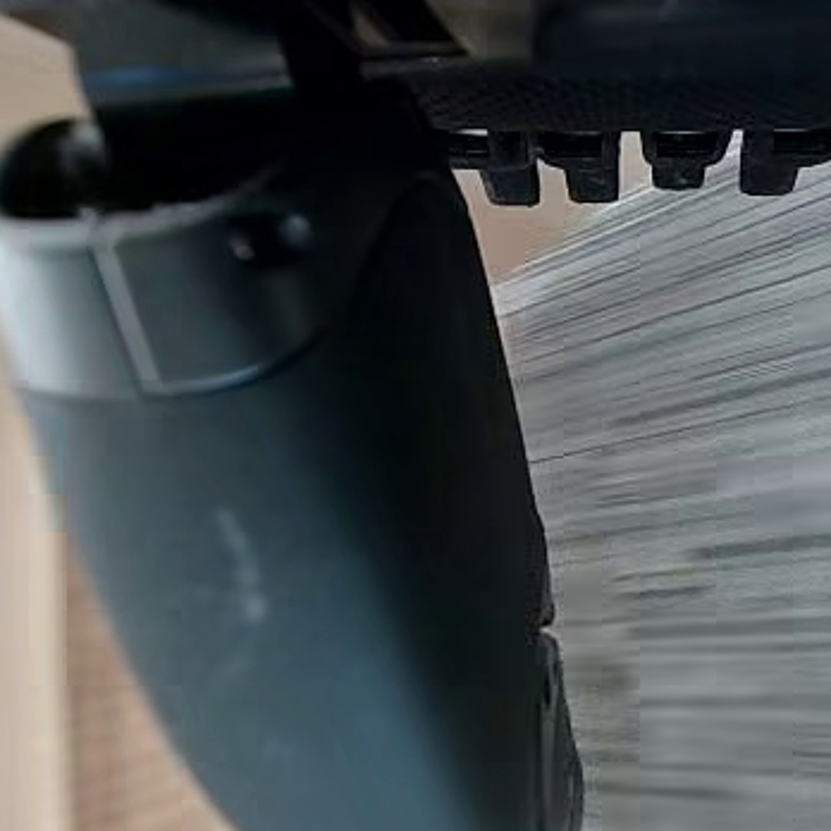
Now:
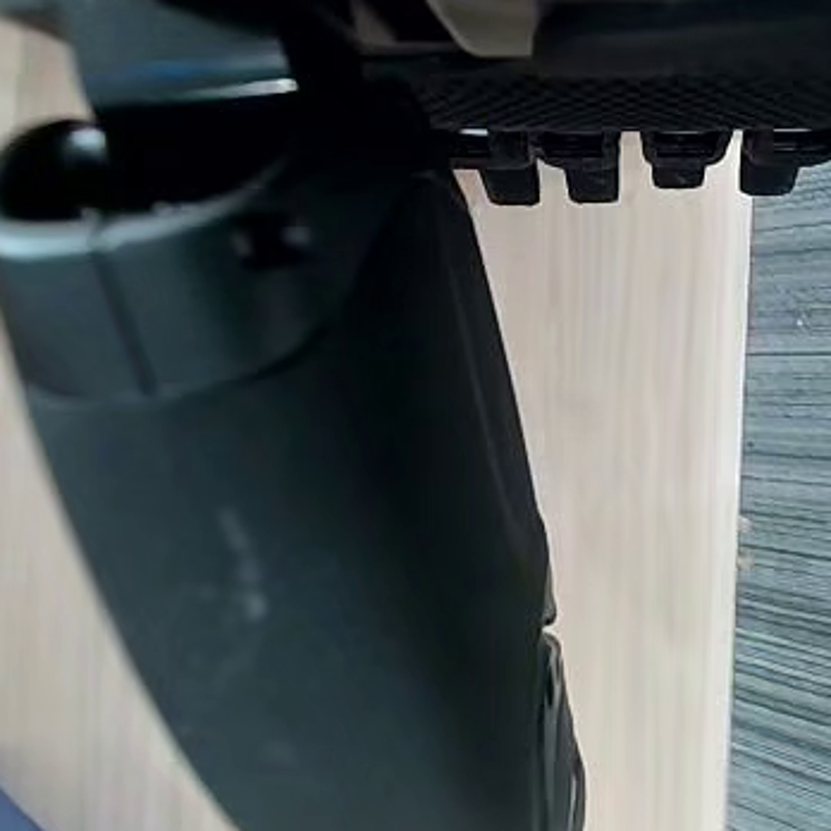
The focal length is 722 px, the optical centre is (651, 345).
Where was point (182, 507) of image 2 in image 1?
on the gripper
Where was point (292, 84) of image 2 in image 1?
on the gripper
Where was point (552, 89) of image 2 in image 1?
on the gripper
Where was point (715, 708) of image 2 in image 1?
hidden
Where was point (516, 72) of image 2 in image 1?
on the gripper
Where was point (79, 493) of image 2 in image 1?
on the gripper
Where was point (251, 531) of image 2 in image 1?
on the gripper
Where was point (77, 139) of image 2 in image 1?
on the gripper
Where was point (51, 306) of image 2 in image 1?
on the gripper
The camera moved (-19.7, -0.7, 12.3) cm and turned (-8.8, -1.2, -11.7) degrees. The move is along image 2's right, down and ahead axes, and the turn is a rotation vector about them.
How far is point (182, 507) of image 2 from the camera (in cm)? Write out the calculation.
In image 1: it moves with the camera, so can't triangulate
Depth ~ 4.7 cm
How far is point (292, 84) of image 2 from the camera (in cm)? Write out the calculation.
In image 1: it moves with the camera, so can't triangulate
Depth ~ 4.7 cm
